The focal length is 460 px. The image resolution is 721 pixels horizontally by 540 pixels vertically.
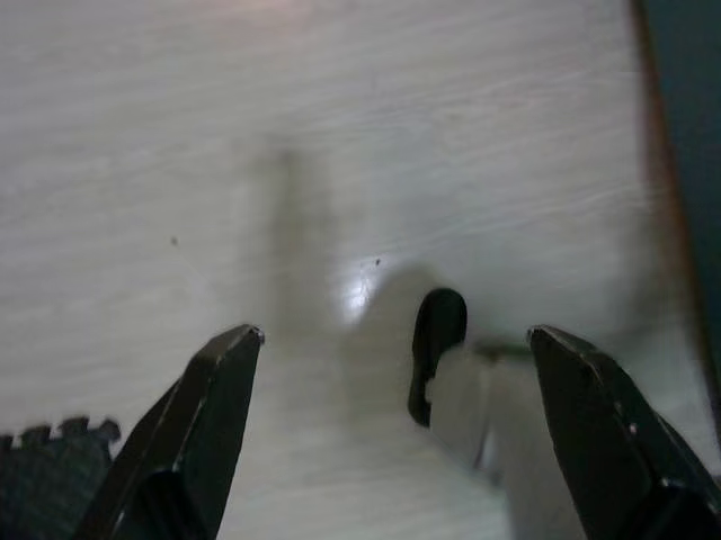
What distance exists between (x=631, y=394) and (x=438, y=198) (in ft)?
1.66

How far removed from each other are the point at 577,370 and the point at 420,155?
0.50 metres

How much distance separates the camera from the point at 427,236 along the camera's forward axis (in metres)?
0.57

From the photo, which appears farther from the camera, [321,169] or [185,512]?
[321,169]

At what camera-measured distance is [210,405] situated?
7.7 cm

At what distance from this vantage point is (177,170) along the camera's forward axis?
0.56 meters

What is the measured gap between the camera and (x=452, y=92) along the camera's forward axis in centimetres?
56.6

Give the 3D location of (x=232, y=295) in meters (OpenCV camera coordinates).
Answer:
(-0.161, 0.034, 0.568)

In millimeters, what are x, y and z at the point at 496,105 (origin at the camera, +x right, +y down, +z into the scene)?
(166, -204, 572)

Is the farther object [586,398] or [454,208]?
[454,208]

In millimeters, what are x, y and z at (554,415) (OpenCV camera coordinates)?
(41, 32, 98)

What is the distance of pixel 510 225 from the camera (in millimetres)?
579

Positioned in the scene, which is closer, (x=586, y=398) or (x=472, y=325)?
(x=586, y=398)

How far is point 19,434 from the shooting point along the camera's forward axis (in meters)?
0.57

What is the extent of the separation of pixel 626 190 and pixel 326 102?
40.6cm

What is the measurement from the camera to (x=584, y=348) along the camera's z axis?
0.299 feet

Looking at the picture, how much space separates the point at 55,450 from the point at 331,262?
0.41 meters

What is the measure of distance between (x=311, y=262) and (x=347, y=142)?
154mm

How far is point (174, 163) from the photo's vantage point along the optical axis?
0.56 metres

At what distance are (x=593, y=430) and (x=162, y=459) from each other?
2.81 inches

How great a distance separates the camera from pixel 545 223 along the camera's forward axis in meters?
0.58
